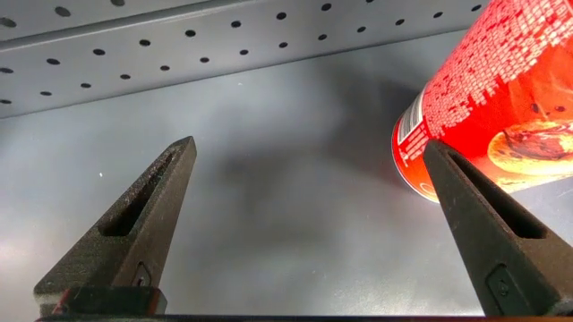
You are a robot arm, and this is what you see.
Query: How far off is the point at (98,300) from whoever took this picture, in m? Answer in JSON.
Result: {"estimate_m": 0.061}
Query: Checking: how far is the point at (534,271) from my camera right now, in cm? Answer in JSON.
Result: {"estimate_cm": 6.7}
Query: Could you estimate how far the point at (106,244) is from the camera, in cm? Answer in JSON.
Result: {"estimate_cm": 7.3}
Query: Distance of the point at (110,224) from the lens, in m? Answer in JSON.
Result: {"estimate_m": 0.080}
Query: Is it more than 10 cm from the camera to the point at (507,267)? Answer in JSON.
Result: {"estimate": false}
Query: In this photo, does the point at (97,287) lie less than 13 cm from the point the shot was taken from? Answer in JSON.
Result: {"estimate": true}
